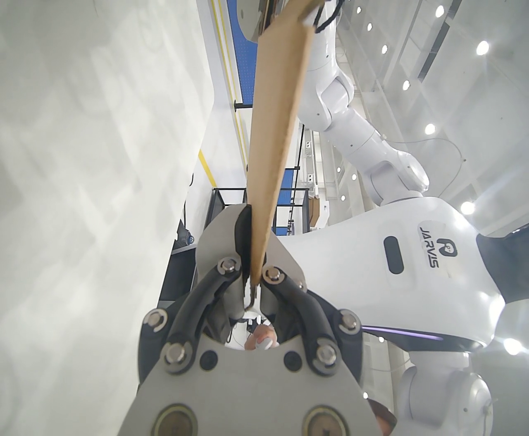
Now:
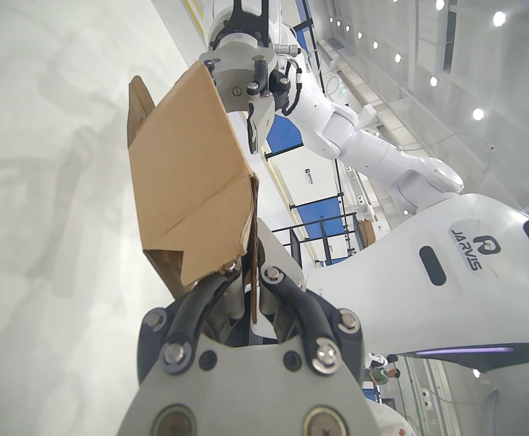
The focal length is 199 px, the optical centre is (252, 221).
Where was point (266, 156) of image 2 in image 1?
[235, 105]
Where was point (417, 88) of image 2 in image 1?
[390, 86]
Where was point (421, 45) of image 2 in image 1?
[409, 45]
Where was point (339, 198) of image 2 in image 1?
[295, 171]
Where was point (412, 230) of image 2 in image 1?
[382, 219]
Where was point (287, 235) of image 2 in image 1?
[240, 196]
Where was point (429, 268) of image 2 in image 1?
[389, 257]
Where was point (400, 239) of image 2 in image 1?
[368, 224]
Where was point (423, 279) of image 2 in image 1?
[382, 266]
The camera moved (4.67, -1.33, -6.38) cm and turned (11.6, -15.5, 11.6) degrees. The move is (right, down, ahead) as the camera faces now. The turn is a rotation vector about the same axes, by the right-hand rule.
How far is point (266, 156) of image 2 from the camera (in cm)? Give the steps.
In image 1: (235, 105)
Lens distortion: small
Without the rotation = (235, 105) rotated by (-11.6, 15.5, -11.6) degrees = (271, 154)
Shift in x = 271 - 266 = 5 px, too small to triangulate
Depth by eye ≈ 328.3 cm
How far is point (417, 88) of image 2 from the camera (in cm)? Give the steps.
In image 1: (390, 86)
Lens distortion: too large to triangulate
Depth by eye ≈ 399.6 cm
